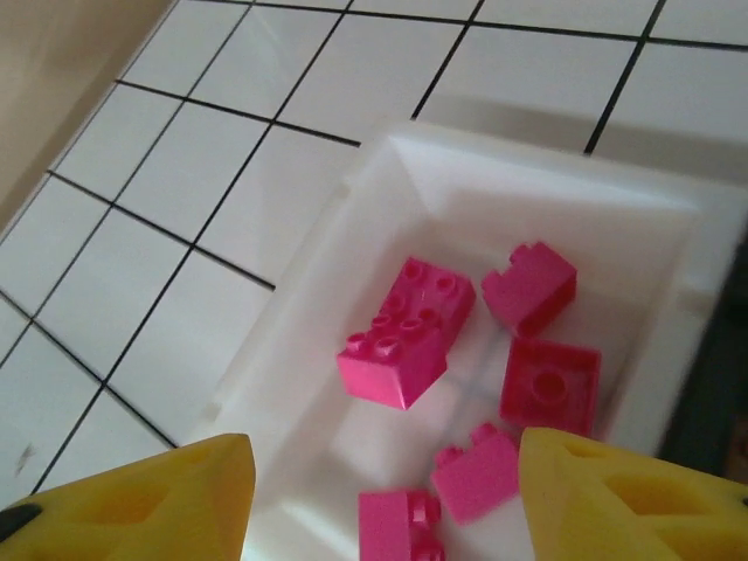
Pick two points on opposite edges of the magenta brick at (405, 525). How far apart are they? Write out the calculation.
Physical size ~ 2.7 cm
Edge pixels: (359, 525), (434, 525)
Apparent size = 434 - 359 = 75 px
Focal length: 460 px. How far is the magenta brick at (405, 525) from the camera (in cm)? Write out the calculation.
Distance from the camera = focal length * physical size / apparent size = 460 * 2.7 / 75 = 16.6 cm
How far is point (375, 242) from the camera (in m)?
0.188
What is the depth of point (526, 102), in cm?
24.7
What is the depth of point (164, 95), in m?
0.377
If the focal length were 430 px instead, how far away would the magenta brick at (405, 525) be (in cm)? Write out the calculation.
Distance from the camera = focal length * physical size / apparent size = 430 * 2.7 / 75 = 15.5 cm
